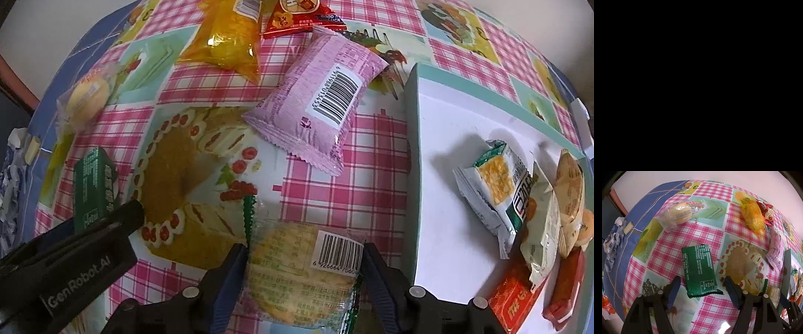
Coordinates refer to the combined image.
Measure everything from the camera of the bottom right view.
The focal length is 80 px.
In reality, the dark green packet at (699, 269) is 4 cm wide.
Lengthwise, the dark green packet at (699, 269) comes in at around 7 cm.
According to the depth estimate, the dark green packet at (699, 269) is 10 cm from the camera.
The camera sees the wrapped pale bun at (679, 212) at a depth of 11 cm.
